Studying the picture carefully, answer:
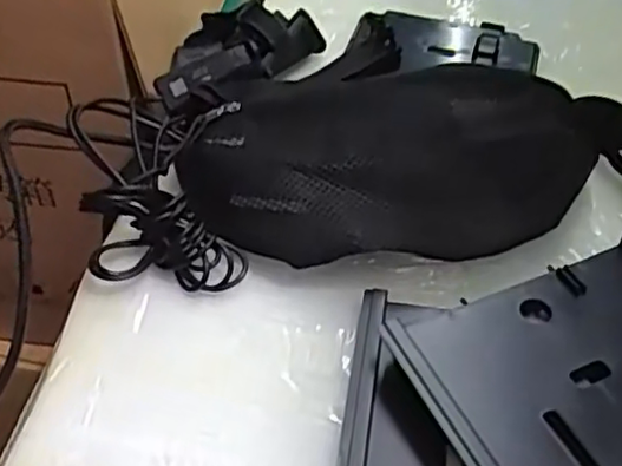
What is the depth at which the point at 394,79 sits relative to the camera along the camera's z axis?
47.5 centimetres

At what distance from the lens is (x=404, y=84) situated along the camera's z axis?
469mm

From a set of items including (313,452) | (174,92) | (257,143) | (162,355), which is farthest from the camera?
(174,92)

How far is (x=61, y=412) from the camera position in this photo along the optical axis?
0.42m

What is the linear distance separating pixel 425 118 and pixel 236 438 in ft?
0.71

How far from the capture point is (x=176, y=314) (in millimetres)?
460

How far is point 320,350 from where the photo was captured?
0.44 meters

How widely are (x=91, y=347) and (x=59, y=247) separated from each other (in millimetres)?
276

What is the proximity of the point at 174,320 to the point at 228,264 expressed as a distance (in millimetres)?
51

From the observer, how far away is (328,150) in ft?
1.57

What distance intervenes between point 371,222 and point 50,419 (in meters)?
0.21

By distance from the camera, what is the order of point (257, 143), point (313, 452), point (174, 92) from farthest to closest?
1. point (174, 92)
2. point (257, 143)
3. point (313, 452)

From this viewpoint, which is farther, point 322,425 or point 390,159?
point 390,159

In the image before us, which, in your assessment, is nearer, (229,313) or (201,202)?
(229,313)

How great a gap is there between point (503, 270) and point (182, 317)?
196 mm

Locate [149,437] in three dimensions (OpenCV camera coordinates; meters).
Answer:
(-0.085, 0.108, 0.406)

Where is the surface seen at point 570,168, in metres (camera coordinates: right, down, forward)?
(0.172, -0.043, 0.501)

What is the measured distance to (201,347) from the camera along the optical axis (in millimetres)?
442

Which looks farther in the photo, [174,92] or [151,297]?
[174,92]

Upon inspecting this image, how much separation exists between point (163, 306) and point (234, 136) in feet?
0.39

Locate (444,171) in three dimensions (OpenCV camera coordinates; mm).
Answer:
(82, -38, 470)

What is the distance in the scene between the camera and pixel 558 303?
17.25 inches

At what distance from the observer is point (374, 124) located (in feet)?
1.54
